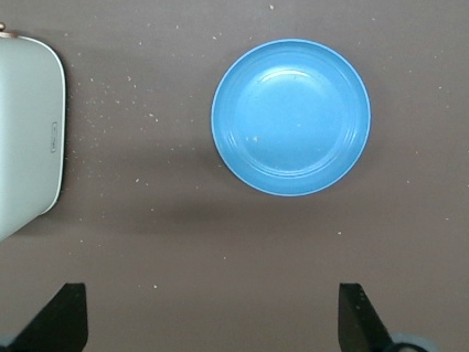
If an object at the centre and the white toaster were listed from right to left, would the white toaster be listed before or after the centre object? after
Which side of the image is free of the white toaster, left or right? right
